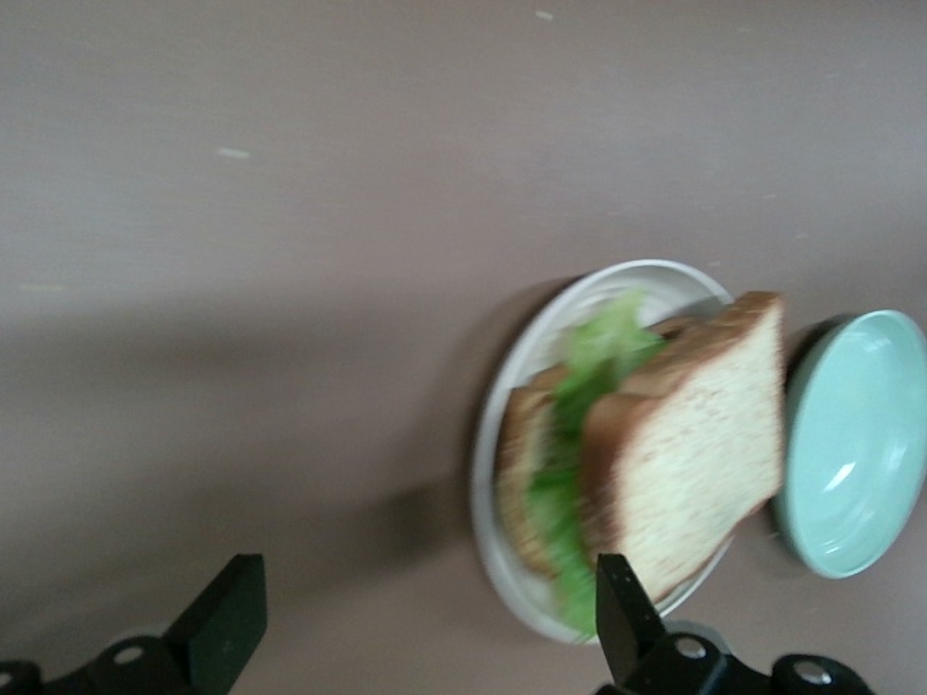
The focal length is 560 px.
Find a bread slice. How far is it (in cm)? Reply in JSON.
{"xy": [681, 462], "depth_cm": 24.6}
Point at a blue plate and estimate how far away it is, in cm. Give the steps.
Position in the image: (858, 390)
Edges: (840, 576), (868, 314)
Apparent span = √((868 − 840)² + (576 − 314)²) = 263 px
True span ≈ 19.4 cm
Depth = focal length × true span ÷ apparent span = 560 × 19.4 ÷ 263 = 41.3 cm
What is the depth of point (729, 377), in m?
0.257
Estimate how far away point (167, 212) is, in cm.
19.6
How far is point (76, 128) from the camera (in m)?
0.181
